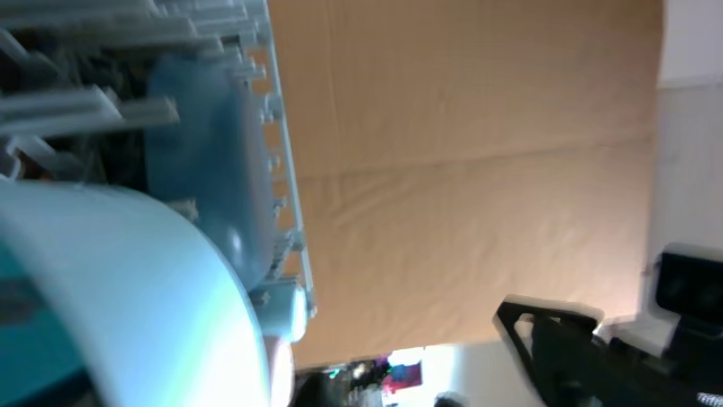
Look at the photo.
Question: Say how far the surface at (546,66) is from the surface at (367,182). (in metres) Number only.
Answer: 0.389

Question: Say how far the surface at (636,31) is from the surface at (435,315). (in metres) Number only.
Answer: 0.658

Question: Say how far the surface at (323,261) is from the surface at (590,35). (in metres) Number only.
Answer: 0.650

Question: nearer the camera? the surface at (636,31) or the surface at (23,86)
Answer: surface at (23,86)

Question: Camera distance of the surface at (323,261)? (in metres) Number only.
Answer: 0.737

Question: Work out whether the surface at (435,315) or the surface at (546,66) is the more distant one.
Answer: surface at (435,315)

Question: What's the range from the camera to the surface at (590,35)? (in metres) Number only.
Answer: 0.657

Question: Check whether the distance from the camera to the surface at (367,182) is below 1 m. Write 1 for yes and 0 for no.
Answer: 1

